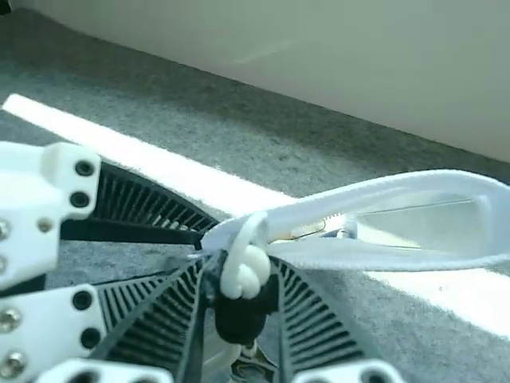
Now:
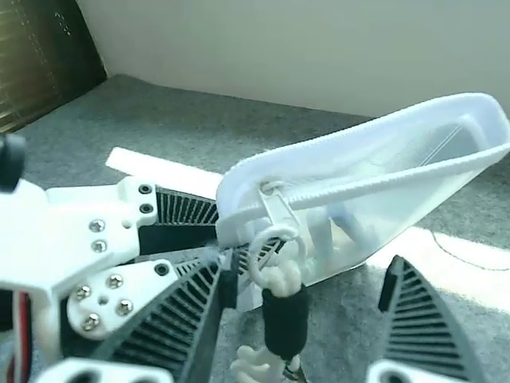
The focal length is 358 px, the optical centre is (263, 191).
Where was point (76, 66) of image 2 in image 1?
out of view
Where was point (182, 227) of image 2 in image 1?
moved
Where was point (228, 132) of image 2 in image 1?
[153, 95]
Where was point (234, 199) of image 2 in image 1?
moved
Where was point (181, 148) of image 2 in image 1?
[96, 105]
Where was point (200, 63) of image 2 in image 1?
[127, 13]
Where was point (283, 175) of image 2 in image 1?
moved
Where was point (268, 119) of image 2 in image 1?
[199, 88]
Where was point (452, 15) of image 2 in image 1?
[392, 12]
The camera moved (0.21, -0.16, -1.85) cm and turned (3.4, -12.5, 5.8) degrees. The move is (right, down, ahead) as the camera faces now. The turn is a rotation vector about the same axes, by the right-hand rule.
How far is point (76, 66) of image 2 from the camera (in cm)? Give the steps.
Same point in image 1: out of view, so can't triangulate
Depth ≈ 73.6 cm
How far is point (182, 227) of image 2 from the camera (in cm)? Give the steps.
Same point in image 1: it moved, so can't triangulate
Depth ≈ 17.4 cm
